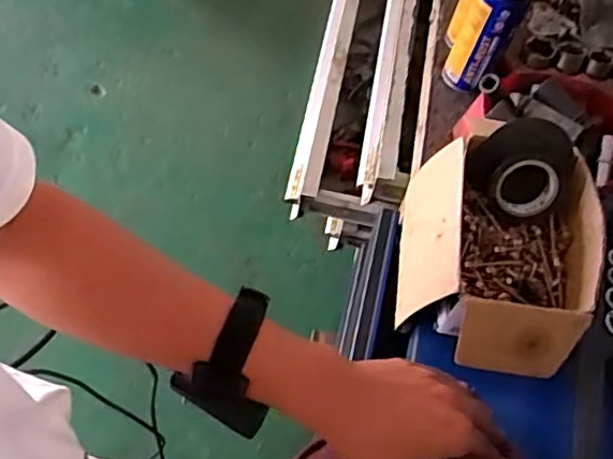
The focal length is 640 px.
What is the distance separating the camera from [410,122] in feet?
3.511

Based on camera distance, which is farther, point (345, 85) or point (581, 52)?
point (345, 85)

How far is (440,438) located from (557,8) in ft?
2.588

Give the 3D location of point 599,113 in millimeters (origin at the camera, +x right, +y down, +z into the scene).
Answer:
(384, -152, 865)

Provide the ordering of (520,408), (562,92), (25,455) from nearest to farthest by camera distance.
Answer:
(25,455) < (520,408) < (562,92)

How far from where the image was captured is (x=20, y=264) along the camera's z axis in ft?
1.228

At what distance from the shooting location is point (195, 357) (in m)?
0.401

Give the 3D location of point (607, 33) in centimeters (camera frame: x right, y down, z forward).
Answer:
(43.9, -28.6, 97.0)

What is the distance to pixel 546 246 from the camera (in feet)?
1.891

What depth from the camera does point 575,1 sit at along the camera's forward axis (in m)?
0.982

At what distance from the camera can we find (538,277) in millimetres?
560

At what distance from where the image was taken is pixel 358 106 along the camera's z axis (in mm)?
1108

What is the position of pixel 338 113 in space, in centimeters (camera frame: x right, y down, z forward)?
(5.5, -20.0, 111.8)

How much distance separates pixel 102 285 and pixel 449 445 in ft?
0.792

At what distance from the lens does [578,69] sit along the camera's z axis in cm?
90.9

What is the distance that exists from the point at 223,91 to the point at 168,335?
1.756 metres

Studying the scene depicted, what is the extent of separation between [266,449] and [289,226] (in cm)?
59.4

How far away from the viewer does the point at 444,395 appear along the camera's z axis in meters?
0.434

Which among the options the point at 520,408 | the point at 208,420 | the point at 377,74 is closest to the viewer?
the point at 520,408

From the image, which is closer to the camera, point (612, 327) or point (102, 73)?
point (612, 327)

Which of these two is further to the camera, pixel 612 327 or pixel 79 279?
pixel 612 327

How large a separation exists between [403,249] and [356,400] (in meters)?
0.217

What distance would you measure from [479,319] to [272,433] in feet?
3.326
